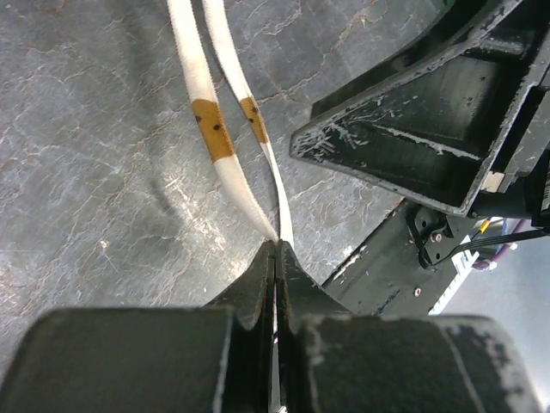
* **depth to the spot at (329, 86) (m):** 0.26
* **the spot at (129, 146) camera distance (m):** 0.19
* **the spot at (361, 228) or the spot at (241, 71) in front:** spot at (241, 71)
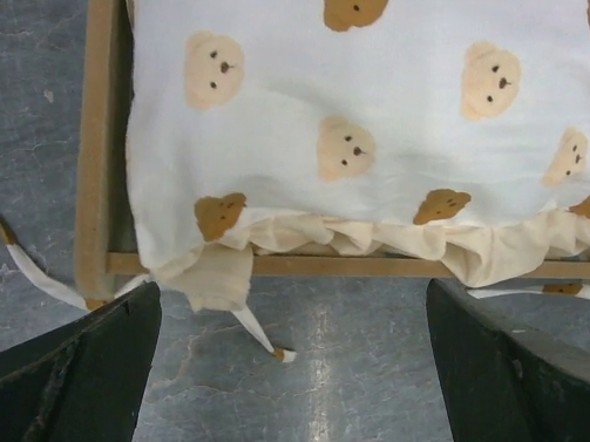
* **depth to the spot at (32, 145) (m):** 0.38
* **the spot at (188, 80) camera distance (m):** 0.23
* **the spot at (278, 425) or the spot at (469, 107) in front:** spot at (469, 107)
